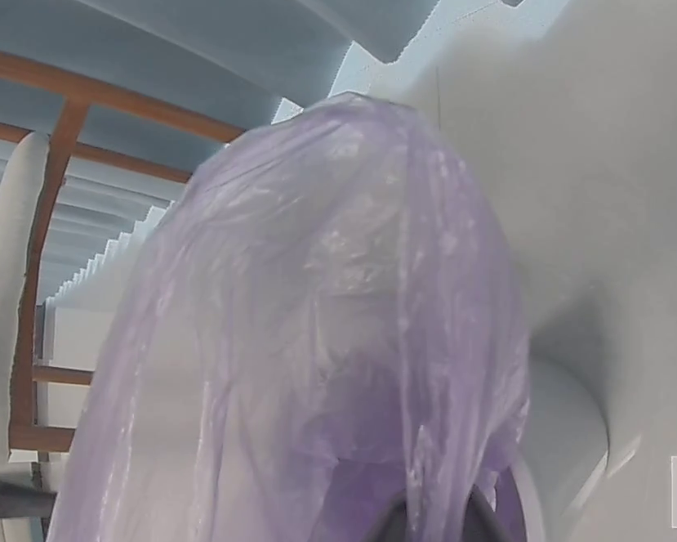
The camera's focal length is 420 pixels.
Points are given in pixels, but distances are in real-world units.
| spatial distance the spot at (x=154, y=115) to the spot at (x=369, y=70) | 336mm |
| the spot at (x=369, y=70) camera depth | 641mm |
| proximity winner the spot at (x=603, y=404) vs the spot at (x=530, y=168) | The spot at (x=603, y=404) |
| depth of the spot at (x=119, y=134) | 743mm |
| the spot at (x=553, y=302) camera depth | 387mm |
